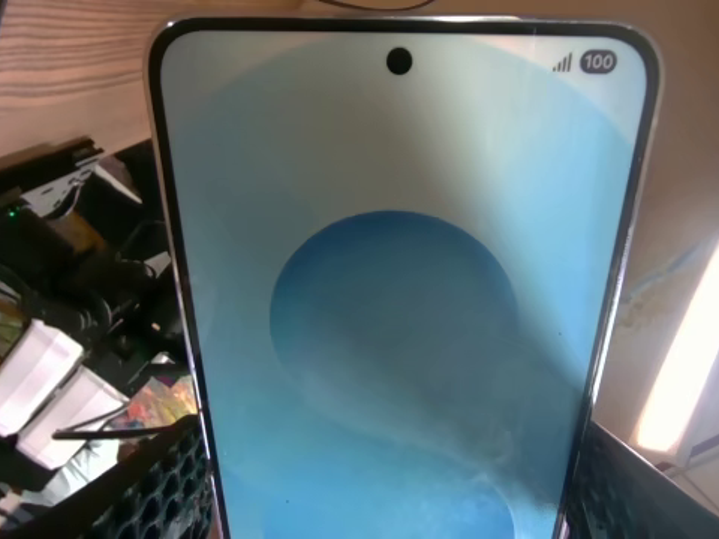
fingers to the phone near 402,154 how far
Report lengths in inches. Roughly is fine.
Answer: approximately 2 in
